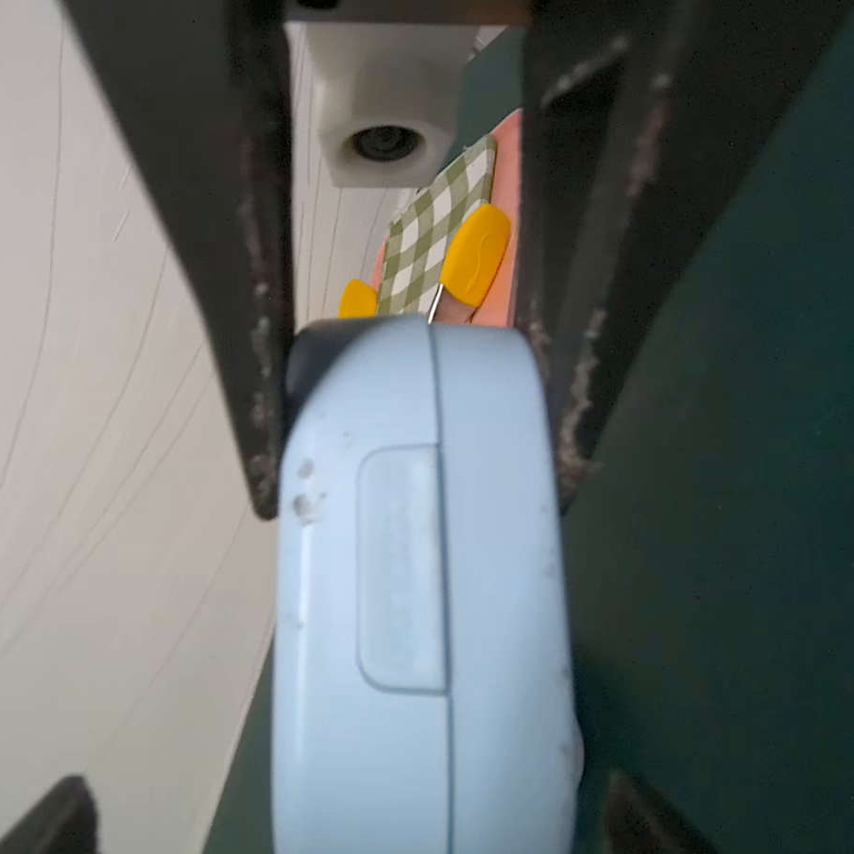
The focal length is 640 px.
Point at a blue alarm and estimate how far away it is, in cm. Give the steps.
Pixel: (419, 645)
Edges: (277, 619), (566, 619)
Apparent size = 566 - 277 = 289 px
True size: about 3.8 cm
Distance = focal length * true size / apparent size = 640 * 3.8 / 289 = 8.4 cm
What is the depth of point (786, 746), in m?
0.208
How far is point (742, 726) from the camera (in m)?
0.220
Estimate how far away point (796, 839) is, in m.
0.197
